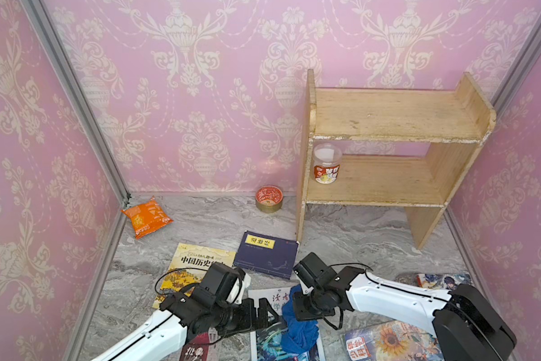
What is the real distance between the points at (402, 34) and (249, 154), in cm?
55.3
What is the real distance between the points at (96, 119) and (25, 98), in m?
0.261
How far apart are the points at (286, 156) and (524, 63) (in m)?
0.688
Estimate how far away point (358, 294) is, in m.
0.612
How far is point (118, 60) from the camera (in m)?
0.908
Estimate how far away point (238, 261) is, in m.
1.037
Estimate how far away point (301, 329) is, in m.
0.823
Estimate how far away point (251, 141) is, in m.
1.098
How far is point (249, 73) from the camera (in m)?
0.933
